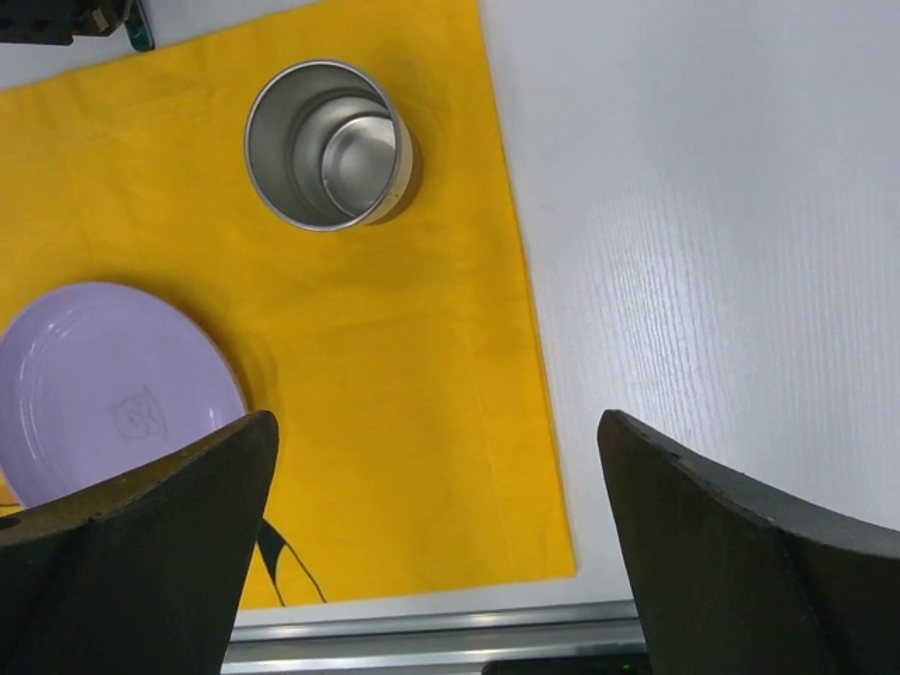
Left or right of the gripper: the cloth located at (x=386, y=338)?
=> left
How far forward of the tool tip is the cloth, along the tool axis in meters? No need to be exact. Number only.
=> 0.15
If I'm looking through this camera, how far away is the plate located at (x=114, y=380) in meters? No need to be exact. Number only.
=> 0.38
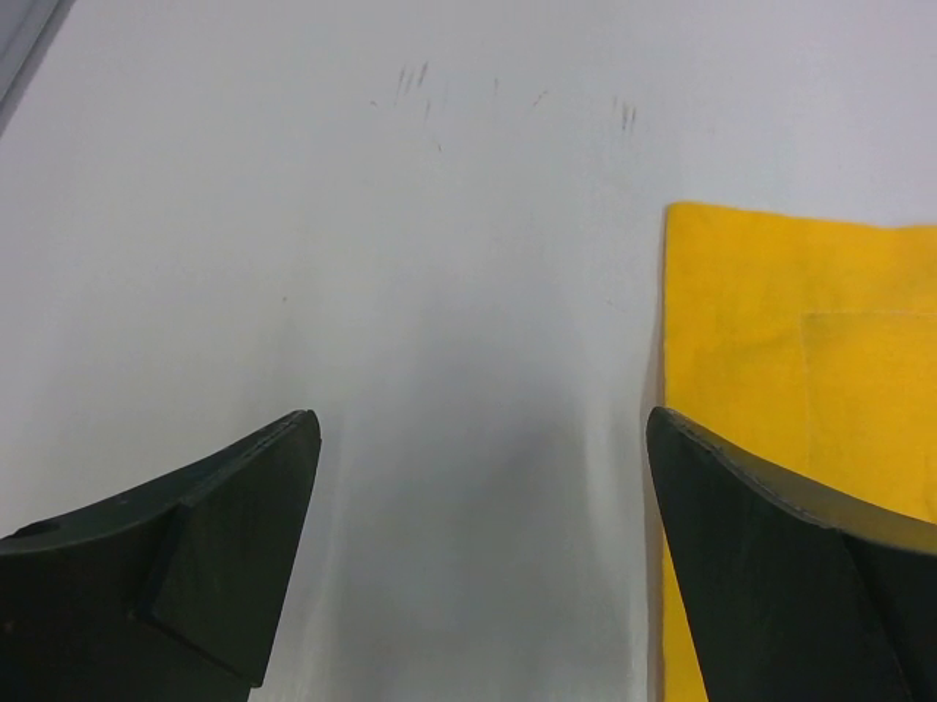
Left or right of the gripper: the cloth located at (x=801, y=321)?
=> right
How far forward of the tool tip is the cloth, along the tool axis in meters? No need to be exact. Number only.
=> 0.05
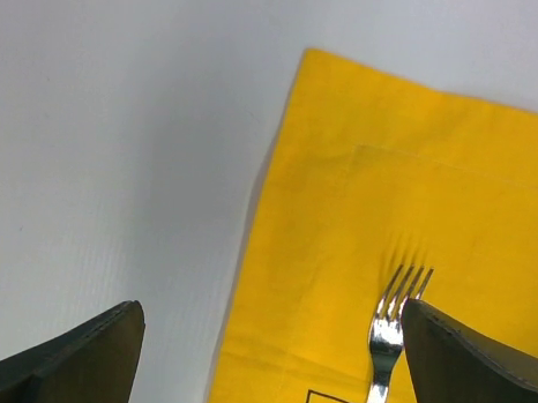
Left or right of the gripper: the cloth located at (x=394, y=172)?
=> right
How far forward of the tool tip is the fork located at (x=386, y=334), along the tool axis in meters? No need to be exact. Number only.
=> 0.06
